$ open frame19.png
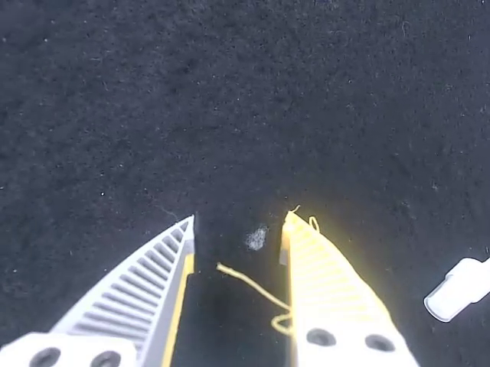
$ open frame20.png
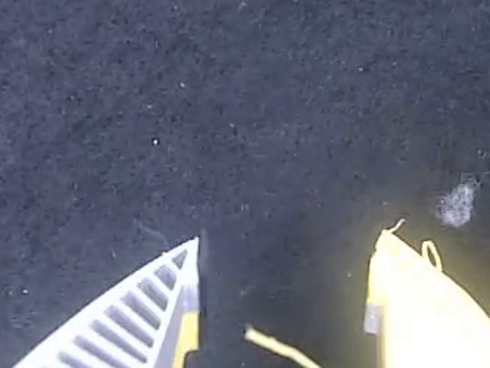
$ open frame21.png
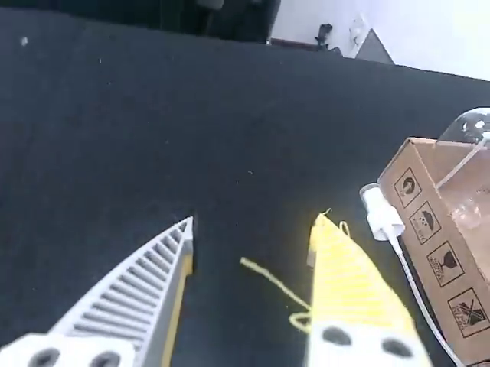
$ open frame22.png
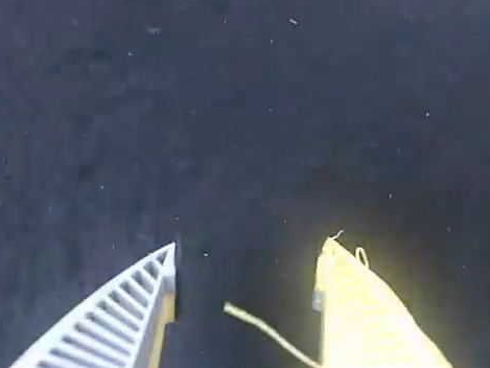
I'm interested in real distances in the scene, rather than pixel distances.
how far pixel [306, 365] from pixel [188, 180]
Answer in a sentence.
The distance is about 82 millimeters.

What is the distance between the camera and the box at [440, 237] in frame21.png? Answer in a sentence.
The depth is 224 millimeters.

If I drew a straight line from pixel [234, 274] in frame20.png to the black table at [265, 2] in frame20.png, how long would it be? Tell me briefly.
Somewhere around 65 millimeters.

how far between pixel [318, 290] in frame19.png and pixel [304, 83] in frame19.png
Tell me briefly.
Around 130 millimeters, point to point.

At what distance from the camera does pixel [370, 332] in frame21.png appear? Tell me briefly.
77 millimeters or so.

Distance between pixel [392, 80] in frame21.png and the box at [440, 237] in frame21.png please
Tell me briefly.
Around 248 millimeters, point to point.

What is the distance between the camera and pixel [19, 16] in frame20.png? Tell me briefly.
Roughly 151 millimeters.

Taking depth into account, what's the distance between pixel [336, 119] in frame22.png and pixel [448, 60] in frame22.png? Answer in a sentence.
My estimate is 66 millimeters.

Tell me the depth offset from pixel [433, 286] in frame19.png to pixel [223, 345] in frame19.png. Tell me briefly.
Looks like -48 millimeters.

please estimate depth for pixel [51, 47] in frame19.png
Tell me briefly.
Around 149 millimeters.

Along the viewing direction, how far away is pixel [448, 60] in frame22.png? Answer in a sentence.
I'd say 226 millimeters.

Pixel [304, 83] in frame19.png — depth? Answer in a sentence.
The camera is 194 millimeters from pixel [304, 83] in frame19.png.

